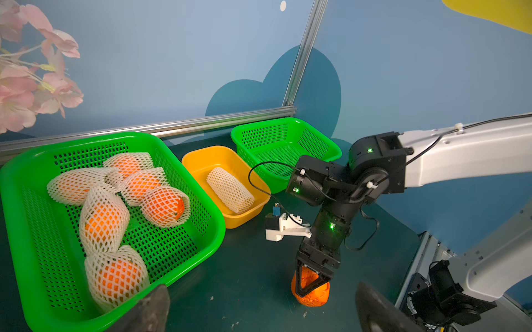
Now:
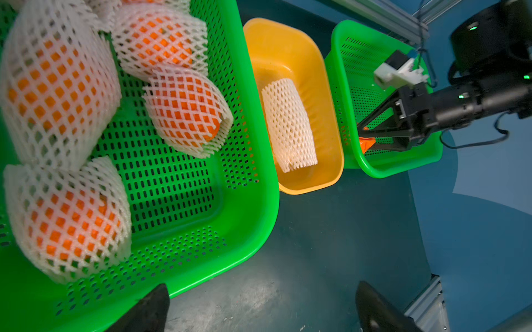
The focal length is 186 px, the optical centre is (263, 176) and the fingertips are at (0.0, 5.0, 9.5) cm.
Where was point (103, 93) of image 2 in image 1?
[120, 217]
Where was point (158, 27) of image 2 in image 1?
[140, 178]
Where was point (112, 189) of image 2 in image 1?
[134, 257]
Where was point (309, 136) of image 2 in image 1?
[242, 187]
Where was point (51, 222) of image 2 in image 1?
[106, 279]
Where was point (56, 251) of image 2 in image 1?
[111, 293]
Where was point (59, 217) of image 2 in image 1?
[110, 275]
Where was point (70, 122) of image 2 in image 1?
[107, 234]
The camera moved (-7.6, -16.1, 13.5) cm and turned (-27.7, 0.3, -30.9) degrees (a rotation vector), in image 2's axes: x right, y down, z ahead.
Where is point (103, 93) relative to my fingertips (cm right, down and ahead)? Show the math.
Match in image 1: (120, 217)
Lens distortion: small, but non-square pixels can throw off triangulation
Estimated depth ~ 16.8 cm
Right of the camera ~ -14.5 cm
Down from the camera ~ -7.0 cm
Offset = (right, down, depth) - fingertips = (-14.5, -7.0, 16.8) - (0.0, 5.0, 9.5) = (-14.5, -12.0, 7.3) cm
Is that point where the fingertips would close? no
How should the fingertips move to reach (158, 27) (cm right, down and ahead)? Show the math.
Match in image 1: (140, 178)
Lens distortion: small, but non-square pixels can throw off triangulation
Estimated depth ~ 19.0 cm
Right of the camera ~ -10.7 cm
Down from the camera ~ -14.3 cm
Offset = (right, down, depth) - fingertips = (-10.7, -14.3, 19.0) - (0.0, 5.0, 9.5) = (-10.7, -19.3, 9.5) cm
Is that point where the fingertips would close? no
